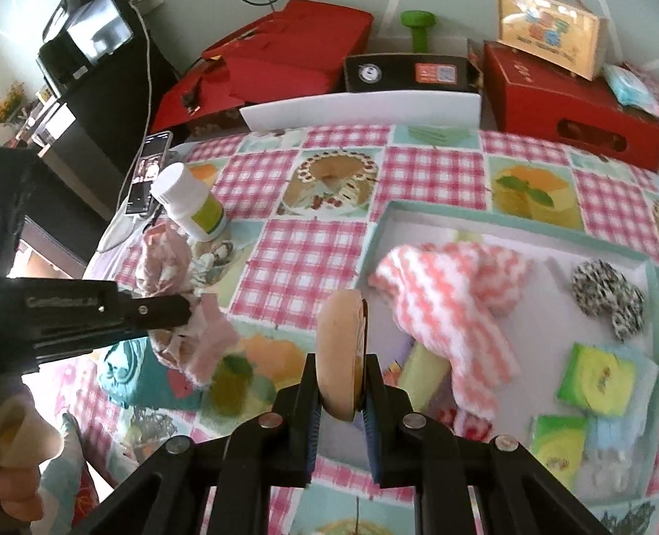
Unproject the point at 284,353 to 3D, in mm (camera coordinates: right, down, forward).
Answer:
(-41, 77, 262)

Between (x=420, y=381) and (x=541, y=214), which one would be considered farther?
(x=541, y=214)

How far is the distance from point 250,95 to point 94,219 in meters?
0.55

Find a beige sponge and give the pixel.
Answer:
[340,354]

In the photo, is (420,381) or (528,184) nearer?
(420,381)

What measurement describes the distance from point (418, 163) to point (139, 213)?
1.479ft

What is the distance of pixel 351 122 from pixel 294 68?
0.13 meters

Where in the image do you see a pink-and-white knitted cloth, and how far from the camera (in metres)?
(451, 300), 0.163 metres

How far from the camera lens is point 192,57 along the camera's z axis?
26.10 inches

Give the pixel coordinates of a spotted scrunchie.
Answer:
(608, 295)

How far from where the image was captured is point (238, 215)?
1.240 ft

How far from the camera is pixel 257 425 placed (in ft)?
0.23

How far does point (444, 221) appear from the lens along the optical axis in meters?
0.27

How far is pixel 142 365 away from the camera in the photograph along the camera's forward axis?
198mm

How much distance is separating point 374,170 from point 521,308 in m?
0.23

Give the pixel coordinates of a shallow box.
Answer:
(655, 281)

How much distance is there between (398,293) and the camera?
0.24m

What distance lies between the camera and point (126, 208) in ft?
1.51

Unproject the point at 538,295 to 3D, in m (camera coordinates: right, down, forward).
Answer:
(0.184, 0.023, 0.220)

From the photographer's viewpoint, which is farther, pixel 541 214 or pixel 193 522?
pixel 541 214

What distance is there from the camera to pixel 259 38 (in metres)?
0.42
